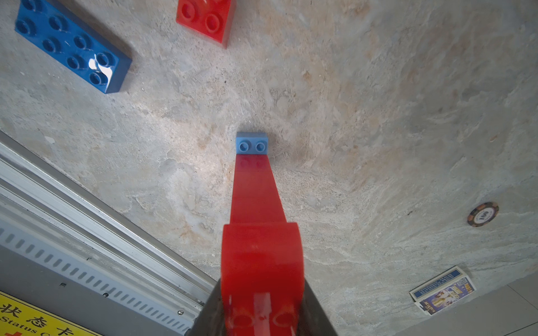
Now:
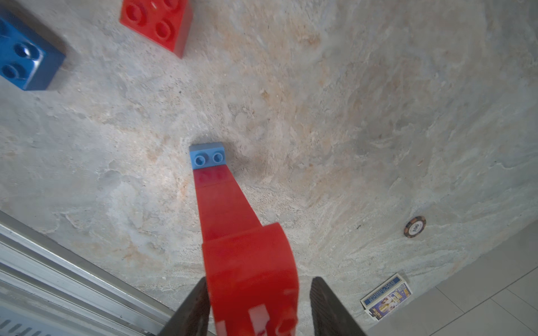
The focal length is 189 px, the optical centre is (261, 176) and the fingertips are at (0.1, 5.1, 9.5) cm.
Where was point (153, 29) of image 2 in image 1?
[205, 24]
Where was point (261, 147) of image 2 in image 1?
[303, 130]
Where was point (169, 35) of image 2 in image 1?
[218, 27]
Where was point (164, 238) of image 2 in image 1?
[213, 219]
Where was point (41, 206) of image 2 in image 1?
[118, 190]
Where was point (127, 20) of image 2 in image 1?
[182, 19]
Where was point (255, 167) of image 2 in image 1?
[296, 151]
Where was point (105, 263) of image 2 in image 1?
[166, 239]
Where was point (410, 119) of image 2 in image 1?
[482, 86]
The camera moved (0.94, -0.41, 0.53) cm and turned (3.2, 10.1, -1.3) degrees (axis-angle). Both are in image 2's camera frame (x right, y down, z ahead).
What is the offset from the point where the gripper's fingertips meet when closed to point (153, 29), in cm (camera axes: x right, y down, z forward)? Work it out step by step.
Match in image 1: (205, 24)
Lens distortion: small
Without the rotation = (205, 24) rotated by (-3.2, -10.1, 1.3) degrees = (173, 30)
Parallax in x = 173 − 153 = 20 px
Pixels from centre = 173 − 261 = -88 px
Depth = (focal length × move right − pixels from centre × move ahead) ÷ parallax = (189 × 0.94 − (-88) × 0.53) ÷ 20 = (177.66 − (-46.64)) ÷ 20 = 224.3 ÷ 20 = 11.2 cm
Right of the camera ≈ -6.4 cm
Down from the camera ≈ -8.2 cm
Offset = (right, down, depth) − fingertips = (-6.4, -8.2, 11.2) − (0.1, 5.1, 9.5) = (-6.5, -13.3, 1.7) cm
Would the fingertips close on that exact spot? no
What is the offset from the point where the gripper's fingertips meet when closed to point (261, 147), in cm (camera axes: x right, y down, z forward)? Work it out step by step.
Match in image 1: (303, 130)
Lens distortion: small
Without the rotation = (303, 130) rotated by (-3.2, -10.1, 1.3) degrees = (270, 143)
Parallax in x = 270 − 261 = 9 px, too small to triangulate
Depth by eye ≈ 20.8 cm
Right of the camera ≈ 0.0 cm
Down from the camera ≈ -3.0 cm
Offset = (right, down, depth) − fingertips = (0.0, -3.0, 20.8) − (0.1, 5.1, 9.5) = (-0.1, -8.1, 11.3) cm
Would the fingertips close on that exact spot? no
